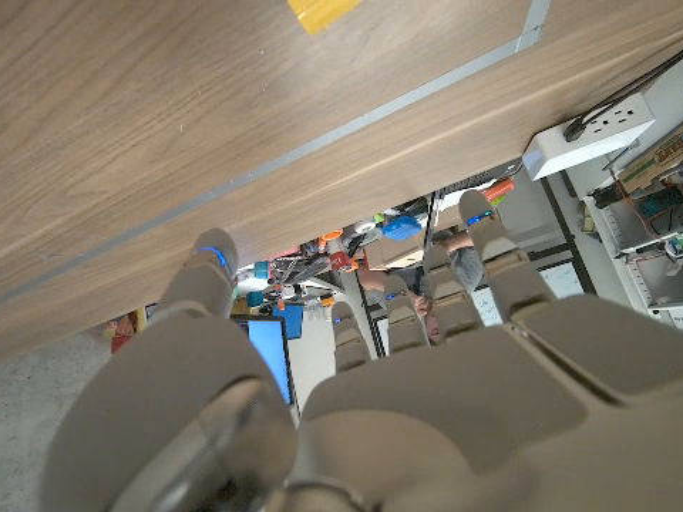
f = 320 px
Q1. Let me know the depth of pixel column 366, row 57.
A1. 280 millimeters

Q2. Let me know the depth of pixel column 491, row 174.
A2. 886 millimeters

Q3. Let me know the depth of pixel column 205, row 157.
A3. 328 millimeters

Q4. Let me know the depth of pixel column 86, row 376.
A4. 976 millimeters

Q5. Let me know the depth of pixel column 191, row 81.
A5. 247 millimeters

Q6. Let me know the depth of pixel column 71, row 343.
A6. 963 millimeters

